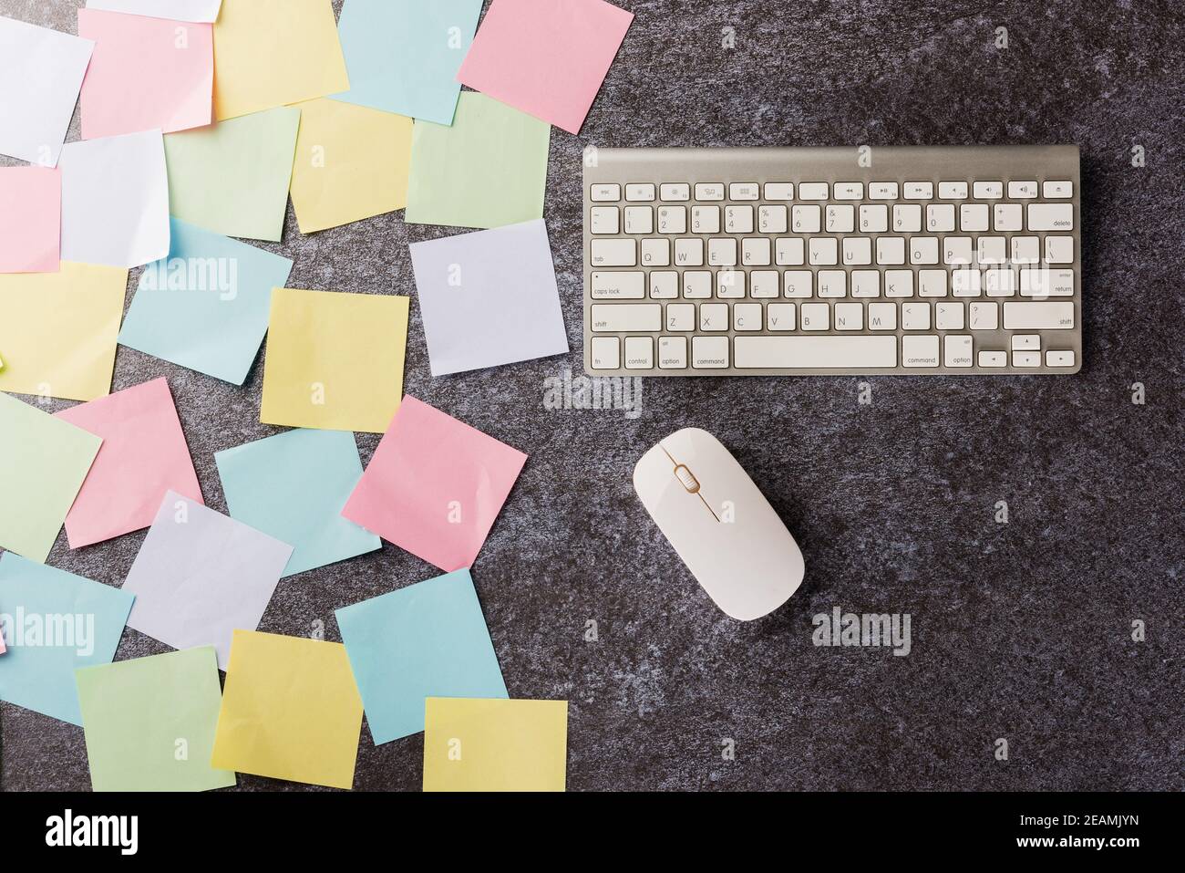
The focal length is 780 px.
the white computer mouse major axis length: 4 inches
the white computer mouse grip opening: 2 inches
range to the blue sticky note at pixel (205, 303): 17 inches
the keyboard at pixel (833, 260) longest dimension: 10 inches
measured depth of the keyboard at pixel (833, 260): 16 inches
